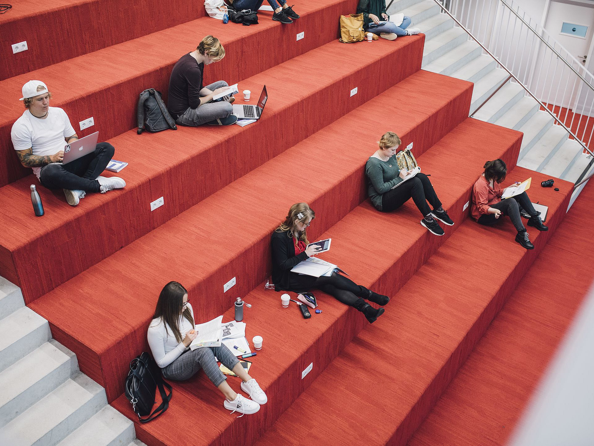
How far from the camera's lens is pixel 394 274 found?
196 inches

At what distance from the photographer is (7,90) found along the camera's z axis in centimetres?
441

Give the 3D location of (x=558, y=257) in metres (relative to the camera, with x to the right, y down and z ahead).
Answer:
(3.05, 0.40, 6.40)

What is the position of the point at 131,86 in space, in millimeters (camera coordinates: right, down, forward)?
(-1437, -1188, 4781)

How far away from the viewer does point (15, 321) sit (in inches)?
140

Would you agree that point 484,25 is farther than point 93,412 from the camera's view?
Yes

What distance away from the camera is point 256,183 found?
16.7ft

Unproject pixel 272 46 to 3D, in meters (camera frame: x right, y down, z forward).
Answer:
(-0.27, -2.00, 6.20)

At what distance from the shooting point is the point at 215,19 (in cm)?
630

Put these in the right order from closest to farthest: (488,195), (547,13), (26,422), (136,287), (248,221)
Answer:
(26,422) < (136,287) < (248,221) < (488,195) < (547,13)

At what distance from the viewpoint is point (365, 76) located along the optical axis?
653 cm

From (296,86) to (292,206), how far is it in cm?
210

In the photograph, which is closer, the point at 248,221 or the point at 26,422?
the point at 26,422

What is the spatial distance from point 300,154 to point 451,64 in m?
3.58

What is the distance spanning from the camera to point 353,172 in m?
5.30

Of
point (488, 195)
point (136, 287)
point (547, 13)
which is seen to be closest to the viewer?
point (136, 287)

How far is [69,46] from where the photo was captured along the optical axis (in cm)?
498

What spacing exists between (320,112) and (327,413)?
3.24m

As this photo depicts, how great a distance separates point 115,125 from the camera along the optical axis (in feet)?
15.7

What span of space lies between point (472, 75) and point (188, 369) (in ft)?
20.7

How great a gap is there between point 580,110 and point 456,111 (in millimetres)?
5089

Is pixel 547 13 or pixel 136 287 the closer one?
pixel 136 287

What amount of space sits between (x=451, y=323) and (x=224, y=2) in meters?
4.40
